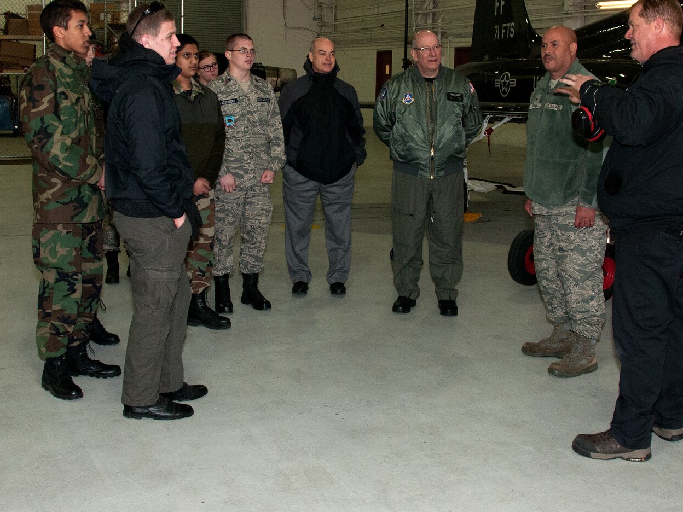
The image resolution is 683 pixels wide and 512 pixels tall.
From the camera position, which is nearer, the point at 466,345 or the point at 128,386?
the point at 128,386

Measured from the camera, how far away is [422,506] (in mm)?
2734

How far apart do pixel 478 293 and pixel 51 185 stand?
3184 millimetres

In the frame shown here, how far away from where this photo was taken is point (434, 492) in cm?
283

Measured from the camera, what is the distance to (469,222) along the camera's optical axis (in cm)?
866

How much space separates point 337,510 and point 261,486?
12.3 inches

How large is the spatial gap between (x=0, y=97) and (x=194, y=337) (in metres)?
15.9

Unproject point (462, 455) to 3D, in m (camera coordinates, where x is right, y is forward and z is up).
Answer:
(0.47, 3.14, -0.78)

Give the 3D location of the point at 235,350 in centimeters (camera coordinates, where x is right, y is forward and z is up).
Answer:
(-59, 435, -52)

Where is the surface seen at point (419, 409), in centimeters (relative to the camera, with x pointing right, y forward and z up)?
(35, 360, -69)

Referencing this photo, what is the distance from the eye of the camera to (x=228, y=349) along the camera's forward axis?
4364mm

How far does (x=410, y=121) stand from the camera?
4907 mm

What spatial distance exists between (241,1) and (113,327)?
2156 centimetres

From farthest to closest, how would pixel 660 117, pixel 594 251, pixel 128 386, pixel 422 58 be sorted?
pixel 422 58 → pixel 594 251 → pixel 128 386 → pixel 660 117

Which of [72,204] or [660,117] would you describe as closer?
[660,117]

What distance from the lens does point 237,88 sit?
487 cm

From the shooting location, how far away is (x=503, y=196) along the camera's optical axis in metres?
10.6

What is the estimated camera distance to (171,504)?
2.70 m

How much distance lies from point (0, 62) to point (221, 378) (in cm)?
1209

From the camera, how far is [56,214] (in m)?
3.53

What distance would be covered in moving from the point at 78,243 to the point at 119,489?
128 cm

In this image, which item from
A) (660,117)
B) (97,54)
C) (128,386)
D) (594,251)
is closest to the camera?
(660,117)

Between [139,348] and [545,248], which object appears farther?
[545,248]
